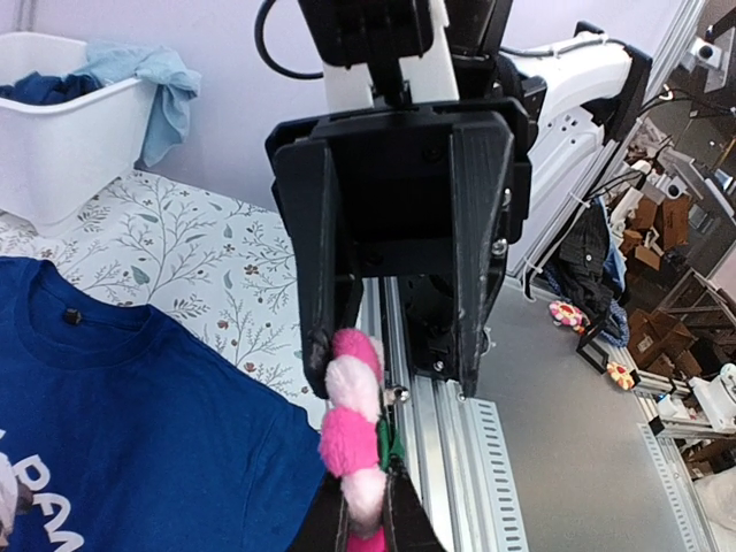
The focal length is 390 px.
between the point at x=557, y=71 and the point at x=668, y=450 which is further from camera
the point at x=668, y=450
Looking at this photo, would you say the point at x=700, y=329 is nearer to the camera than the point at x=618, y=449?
no
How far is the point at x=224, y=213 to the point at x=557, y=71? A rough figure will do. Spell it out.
four hundred fifty millimetres
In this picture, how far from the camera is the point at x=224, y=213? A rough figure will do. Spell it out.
five hundred thirty millimetres
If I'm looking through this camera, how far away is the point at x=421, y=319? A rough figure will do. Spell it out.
four hundred eighty-seven millimetres
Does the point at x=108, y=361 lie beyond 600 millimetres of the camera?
no
